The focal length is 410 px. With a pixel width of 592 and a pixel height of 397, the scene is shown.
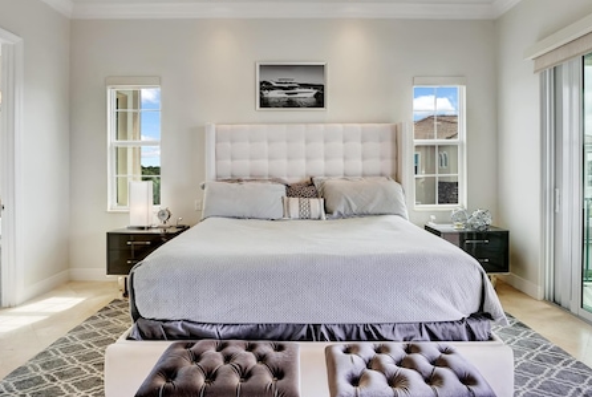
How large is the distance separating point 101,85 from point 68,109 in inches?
17.2

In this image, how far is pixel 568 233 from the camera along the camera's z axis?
353 centimetres

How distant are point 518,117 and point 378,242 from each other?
2.49 metres

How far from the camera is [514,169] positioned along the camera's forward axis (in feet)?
13.6

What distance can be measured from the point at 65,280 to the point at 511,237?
15.2ft

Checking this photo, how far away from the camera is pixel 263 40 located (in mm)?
4314

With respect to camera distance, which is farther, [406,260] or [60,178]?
[60,178]

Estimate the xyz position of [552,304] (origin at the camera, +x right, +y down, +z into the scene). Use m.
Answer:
(2.25, 0.92, 3.68)

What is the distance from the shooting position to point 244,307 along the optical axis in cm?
214

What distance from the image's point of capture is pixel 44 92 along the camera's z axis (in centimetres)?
401

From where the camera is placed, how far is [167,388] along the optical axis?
5.34ft

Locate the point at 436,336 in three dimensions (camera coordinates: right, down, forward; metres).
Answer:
(0.71, 0.70, 2.16)

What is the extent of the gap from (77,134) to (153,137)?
802 millimetres

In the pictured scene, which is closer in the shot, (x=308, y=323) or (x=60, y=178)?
(x=308, y=323)

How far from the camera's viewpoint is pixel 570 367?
8.42 feet

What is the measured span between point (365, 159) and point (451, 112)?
1.14 metres

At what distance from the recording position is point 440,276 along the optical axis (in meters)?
2.16

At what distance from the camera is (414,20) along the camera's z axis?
4328 millimetres

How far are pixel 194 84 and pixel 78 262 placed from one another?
2.27 m

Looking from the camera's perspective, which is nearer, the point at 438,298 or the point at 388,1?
the point at 438,298

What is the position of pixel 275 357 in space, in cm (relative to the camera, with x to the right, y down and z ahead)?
(-9, 68, 183)
